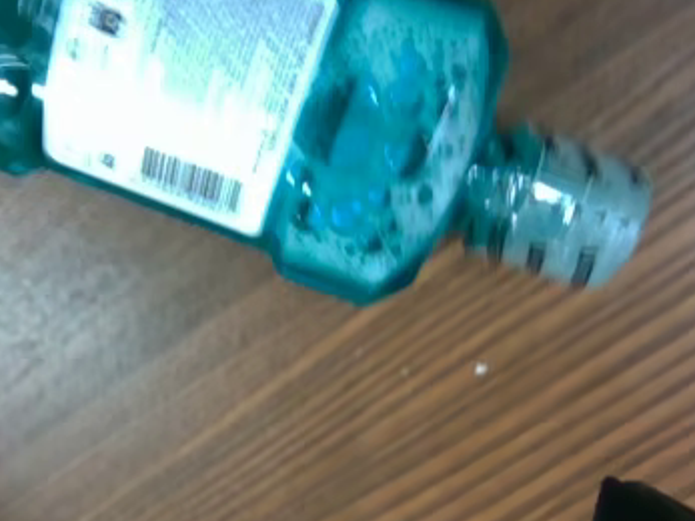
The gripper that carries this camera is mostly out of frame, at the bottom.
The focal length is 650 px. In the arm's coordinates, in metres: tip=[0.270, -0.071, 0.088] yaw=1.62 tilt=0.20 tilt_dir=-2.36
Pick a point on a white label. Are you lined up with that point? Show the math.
White label: at (195, 27)
Spot straight below the gripper: (345, 294)
Error right in the image ≈ -0.031 m
Error up in the image ≈ 0.071 m
Image right, in the arm's axes = (cos(yaw), sin(yaw)) = (cos(1.62), sin(1.62)) = (-0.049, 0.999)
Image up, in the arm's axes = (-sin(yaw), cos(yaw)) = (-0.999, -0.049)
Move = error right * image right + error up * image up = -0.031 * (-0.049, 0.999) + 0.071 * (-0.999, -0.049) = (-0.069, -0.034) m
Goal = tip + move = (0.270, -0.071) + (-0.069, -0.034) = (0.201, -0.105) m
Distance to move = sqrt((-0.069)^2 + (-0.034)^2) = 0.077 m
Lined up (within 0.02 m)? 0.077 >= 0.02, so no
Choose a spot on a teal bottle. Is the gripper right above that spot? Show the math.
Teal bottle: at (257, 89)
Spot straight below the gripper: (345, 294)
Error right in the image ≈ -0.018 m
Error up in the image ≈ 0.058 m
Image right, in the arm's axes = (cos(yaw), sin(yaw)) = (cos(1.62), sin(1.62)) = (-0.049, 0.999)
Image up, in the arm's axes = (-sin(yaw), cos(yaw)) = (-0.999, -0.049)
Move = error right * image right + error up * image up = -0.018 * (-0.049, 0.999) + 0.058 * (-0.999, -0.049) = (-0.057, -0.021) m
Goal = tip + move = (0.270, -0.071) + (-0.057, -0.021) = (0.213, -0.092) m
Distance to move = sqrt((-0.057)^2 + (-0.021)^2) = 0.061 m
Lined up (within 0.02 m)? 0.061 >= 0.02, so no
